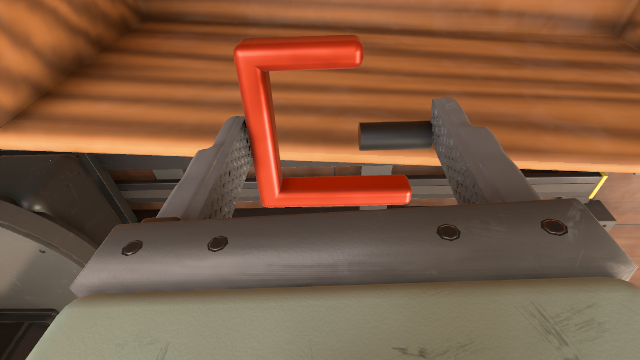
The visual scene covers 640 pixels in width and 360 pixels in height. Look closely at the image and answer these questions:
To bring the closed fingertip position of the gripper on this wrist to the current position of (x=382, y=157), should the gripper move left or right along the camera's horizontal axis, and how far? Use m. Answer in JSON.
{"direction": "right", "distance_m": 0.041}

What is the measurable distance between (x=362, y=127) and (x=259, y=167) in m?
0.053

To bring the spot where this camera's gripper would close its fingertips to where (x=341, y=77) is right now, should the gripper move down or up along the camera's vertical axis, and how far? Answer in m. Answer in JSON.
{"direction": "up", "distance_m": 0.081}

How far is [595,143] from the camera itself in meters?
0.274

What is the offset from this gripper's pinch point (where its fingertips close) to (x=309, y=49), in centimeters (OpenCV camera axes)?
(-1.3, -2.4, -3.3)

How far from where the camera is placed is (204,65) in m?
0.363

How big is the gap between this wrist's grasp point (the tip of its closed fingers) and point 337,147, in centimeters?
10.2

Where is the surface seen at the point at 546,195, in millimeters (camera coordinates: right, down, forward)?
(451, 31, 665)

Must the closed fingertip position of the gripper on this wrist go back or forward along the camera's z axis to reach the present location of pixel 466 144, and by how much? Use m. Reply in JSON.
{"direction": "back", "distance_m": 0.043}

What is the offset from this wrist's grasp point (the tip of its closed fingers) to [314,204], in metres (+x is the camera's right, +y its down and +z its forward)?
(-0.012, 0.039, 0.013)

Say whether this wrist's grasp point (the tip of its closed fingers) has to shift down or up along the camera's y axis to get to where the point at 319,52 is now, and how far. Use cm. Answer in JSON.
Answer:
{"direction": "up", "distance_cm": 2.3}

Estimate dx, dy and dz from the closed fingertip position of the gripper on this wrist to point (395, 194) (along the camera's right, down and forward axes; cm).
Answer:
(3.0, 3.4, 0.9)

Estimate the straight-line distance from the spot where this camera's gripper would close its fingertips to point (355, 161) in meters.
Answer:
0.108

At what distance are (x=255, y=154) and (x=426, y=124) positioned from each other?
0.081 metres

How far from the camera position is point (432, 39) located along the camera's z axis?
44.1cm

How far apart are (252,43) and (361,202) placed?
0.092 m

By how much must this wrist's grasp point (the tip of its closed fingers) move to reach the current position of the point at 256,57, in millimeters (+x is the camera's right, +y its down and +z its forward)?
(-34, -21, -32)

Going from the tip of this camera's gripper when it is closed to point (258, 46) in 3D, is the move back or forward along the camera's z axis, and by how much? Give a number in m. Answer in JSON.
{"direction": "back", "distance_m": 0.032}

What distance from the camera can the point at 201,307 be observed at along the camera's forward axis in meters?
0.062

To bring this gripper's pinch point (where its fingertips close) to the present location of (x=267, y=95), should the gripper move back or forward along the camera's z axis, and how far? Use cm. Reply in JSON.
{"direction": "back", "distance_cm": 1.9}
